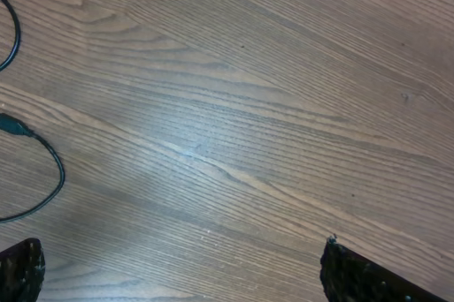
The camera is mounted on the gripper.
distance, fingertips to the small plug @ column 5, row 123 (millimeters): 284
